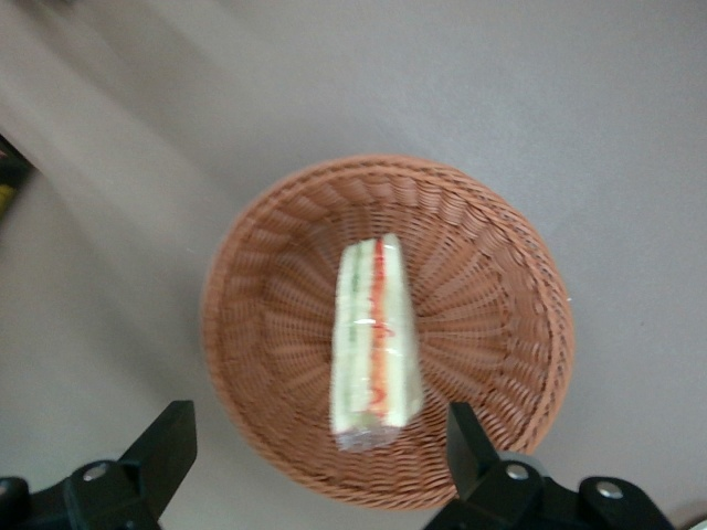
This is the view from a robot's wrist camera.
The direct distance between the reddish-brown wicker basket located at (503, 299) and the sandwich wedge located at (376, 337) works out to 12.7 centimetres.
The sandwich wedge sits 28.9 centimetres from the camera.
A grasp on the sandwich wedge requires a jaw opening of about 5.9 centimetres.
